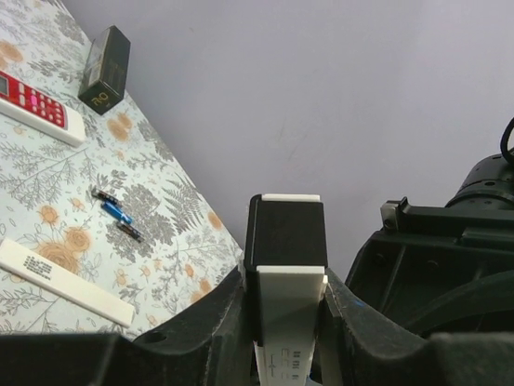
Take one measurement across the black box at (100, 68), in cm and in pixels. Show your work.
Physical size ≈ 6.5 cm
Opposite edges: (86, 65), (126, 75)
Apparent size = sqrt((126 - 86)^2 + (75 - 65)^2) = 41 px
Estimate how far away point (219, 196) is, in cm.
78.0
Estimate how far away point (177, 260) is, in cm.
55.0
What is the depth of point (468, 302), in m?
0.162
